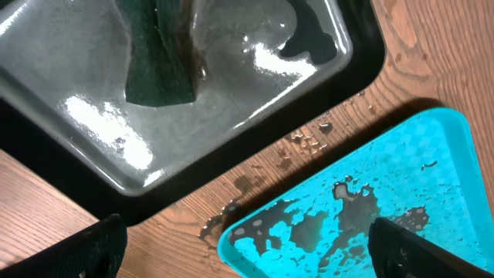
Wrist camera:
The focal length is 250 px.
How far does the wet black tray at column 204, row 108 sit to either side of the jaws?
(A) right 4cm
(B) left 4cm
-> B
Does the green sponge at column 158, row 66 lie closer than 20cm to the tips of the claw?
(A) Yes
(B) No
-> A
How far forward along the tool axis does the wet black tray at column 204, row 108 sit relative to the gripper's fingertips?
(A) 9cm
(B) 14cm
(C) 4cm
(D) 6cm
-> B
